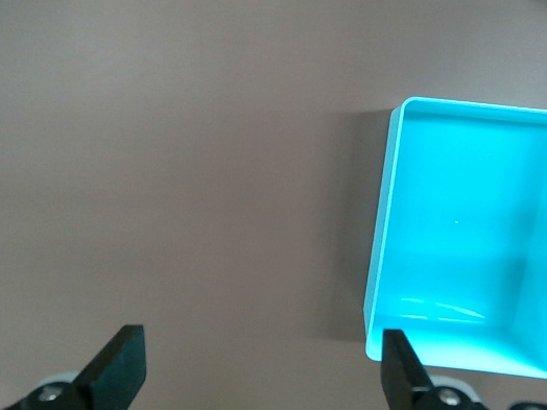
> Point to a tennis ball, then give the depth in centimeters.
not found
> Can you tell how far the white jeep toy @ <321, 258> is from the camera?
not in view
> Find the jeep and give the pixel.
jeep not found
